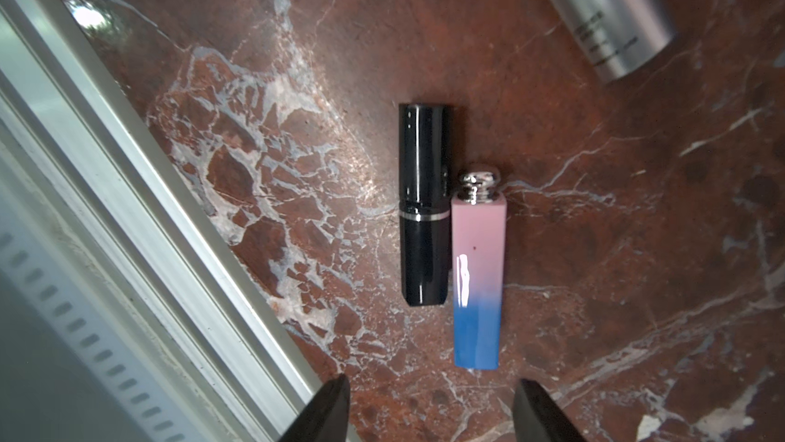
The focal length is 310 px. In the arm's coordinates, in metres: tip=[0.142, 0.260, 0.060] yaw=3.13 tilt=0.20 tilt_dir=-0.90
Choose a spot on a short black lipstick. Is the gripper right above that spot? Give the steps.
Short black lipstick: at (424, 205)
Going straight down, the gripper lands at: (445, 292)
Error right in the picture ~ -0.008 m
Error up in the picture ~ 0.045 m
Picture right, in the arm's axes = (cos(yaw), sin(yaw)) = (cos(3.13), sin(3.13)) = (-1.000, 0.012)
Picture up, in the arm's axes = (-sin(yaw), cos(yaw)) = (-0.012, -1.000)
Move = error right * picture right + error up * picture up = -0.008 * (-1.000, 0.012) + 0.045 * (-0.012, -1.000) = (0.007, -0.045) m
Target = tip + move = (0.142, 0.260) + (0.007, -0.045) = (0.149, 0.215) m
Length of the move = sqrt(0.007**2 + (-0.045)**2) = 0.046 m
Lined up (within 0.02 m)? 0.046 >= 0.02, so no
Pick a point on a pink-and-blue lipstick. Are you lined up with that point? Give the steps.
Pink-and-blue lipstick: at (478, 267)
Going straight down, the gripper lands at: (445, 292)
Error right in the picture ~ 0.014 m
Error up in the picture ~ 0.023 m
Picture right, in the arm's axes = (cos(yaw), sin(yaw)) = (cos(3.13), sin(3.13)) = (-1.000, 0.012)
Picture up, in the arm's axes = (-sin(yaw), cos(yaw)) = (-0.012, -1.000)
Move = error right * picture right + error up * picture up = 0.014 * (-1.000, 0.012) + 0.023 * (-0.012, -1.000) = (-0.014, -0.023) m
Target = tip + move = (0.142, 0.260) + (-0.014, -0.023) = (0.128, 0.237) m
Length of the move = sqrt((-0.014)**2 + (-0.023)**2) = 0.027 m
Lined up (within 0.02 m)? 0.027 >= 0.02, so no
